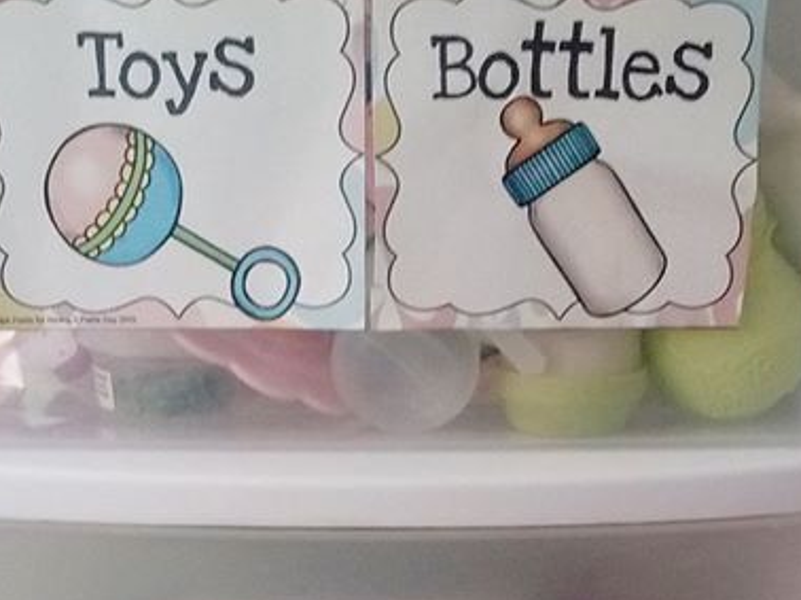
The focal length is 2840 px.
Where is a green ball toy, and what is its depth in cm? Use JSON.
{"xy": [744, 346], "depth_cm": 87.9}
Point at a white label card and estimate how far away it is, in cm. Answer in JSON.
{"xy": [170, 149], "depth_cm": 84.7}
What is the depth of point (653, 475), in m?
0.875
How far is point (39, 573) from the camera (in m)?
0.901
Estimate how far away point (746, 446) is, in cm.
89.0
